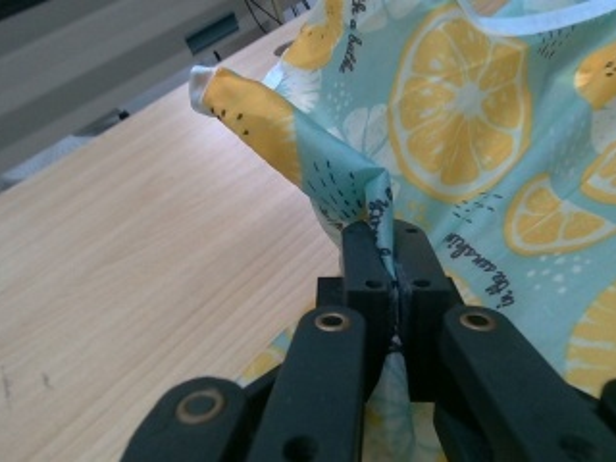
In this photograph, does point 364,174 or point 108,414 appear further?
point 108,414

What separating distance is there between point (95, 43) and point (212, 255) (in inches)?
50.80

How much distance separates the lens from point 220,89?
12.3 cm

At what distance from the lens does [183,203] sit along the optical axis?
0.34m

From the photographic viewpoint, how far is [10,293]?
32.6 cm

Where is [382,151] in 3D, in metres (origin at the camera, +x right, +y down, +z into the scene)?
(0.030, -0.033, 0.170)

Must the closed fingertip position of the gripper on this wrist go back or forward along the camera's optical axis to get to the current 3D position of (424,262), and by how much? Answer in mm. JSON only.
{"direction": "back", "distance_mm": 23}

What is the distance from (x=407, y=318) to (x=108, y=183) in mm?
391

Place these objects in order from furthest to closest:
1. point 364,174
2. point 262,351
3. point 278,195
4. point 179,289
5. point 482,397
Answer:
point 278,195, point 179,289, point 262,351, point 364,174, point 482,397

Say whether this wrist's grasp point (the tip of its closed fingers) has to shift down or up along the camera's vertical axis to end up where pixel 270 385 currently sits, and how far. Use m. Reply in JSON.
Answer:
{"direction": "down", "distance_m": 0.024}

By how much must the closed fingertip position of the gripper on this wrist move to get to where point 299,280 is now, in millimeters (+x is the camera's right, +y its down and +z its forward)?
(-22, 27, 135)

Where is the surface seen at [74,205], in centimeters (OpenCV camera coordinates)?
(-21.4, -2.4, 39.7)

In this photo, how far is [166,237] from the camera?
1.036 ft

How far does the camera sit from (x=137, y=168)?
0.41 meters

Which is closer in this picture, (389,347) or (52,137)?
(389,347)

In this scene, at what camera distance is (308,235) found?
0.27 metres

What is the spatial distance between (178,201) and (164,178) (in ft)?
0.15

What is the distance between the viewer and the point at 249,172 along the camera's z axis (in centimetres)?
34.6

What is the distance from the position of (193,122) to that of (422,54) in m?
0.32

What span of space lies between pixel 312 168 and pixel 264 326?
136 millimetres

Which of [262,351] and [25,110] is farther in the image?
[25,110]

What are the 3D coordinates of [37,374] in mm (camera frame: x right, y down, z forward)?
(-160, 85, 257)

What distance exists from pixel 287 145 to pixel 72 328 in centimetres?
23.3

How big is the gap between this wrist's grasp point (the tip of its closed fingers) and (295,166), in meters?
0.03

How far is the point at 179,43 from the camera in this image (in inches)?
56.98

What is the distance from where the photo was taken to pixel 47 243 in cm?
36.1

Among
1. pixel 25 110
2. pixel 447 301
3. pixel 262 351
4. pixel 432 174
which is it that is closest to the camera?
pixel 447 301
